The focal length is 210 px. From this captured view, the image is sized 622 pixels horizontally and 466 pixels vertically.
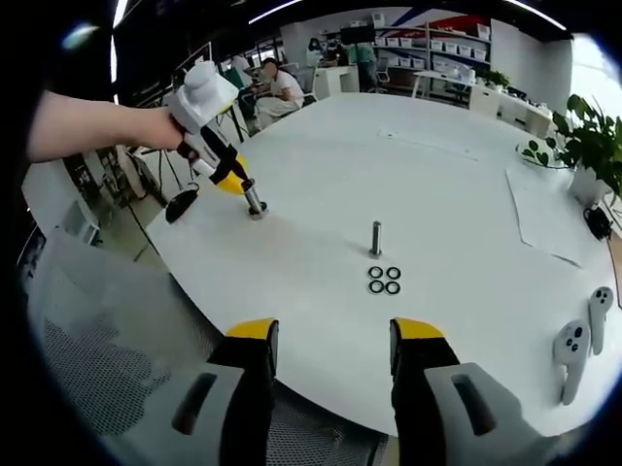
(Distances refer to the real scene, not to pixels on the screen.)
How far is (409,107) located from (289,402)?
0.990 m

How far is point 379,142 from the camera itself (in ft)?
1.622

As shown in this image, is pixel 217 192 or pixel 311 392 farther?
pixel 217 192

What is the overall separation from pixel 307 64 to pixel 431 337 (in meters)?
2.907

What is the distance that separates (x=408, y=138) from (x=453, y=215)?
0.307m

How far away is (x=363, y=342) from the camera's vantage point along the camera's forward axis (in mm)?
201

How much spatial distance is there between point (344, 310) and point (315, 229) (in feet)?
0.454

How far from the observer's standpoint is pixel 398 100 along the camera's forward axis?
80.2 cm

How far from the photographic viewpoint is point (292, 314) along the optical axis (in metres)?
0.236

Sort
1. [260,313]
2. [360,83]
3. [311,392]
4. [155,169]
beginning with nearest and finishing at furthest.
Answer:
[311,392] → [260,313] → [155,169] → [360,83]

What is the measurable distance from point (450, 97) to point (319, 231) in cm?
495.1

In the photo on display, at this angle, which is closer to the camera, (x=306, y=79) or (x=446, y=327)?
(x=446, y=327)

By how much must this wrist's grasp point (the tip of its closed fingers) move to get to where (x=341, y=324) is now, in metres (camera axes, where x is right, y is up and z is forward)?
(0.008, -0.053, 0.091)

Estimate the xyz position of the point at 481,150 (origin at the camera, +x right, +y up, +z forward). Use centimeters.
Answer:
(45.3, 23.2, 43.2)

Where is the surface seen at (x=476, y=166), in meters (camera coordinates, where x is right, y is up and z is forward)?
(0.370, 0.158, 0.382)

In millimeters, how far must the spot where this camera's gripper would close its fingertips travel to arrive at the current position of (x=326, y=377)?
115

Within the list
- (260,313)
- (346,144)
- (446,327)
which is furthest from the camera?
(346,144)

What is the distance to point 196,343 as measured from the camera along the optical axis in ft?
0.724

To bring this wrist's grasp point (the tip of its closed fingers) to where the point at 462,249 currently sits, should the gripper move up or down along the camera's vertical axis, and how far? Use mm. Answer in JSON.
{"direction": "up", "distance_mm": 27}

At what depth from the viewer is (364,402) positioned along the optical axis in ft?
0.504

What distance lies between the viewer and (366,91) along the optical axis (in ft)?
12.083

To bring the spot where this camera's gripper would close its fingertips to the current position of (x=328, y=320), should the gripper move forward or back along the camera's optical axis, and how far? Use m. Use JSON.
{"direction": "forward", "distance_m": 0.097}

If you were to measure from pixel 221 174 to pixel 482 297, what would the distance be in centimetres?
39.2

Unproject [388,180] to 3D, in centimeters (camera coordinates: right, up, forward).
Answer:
(12.4, 10.0, 38.0)

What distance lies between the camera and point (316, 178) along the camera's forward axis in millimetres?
417

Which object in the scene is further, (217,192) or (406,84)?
(406,84)

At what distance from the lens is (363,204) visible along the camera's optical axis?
345 millimetres
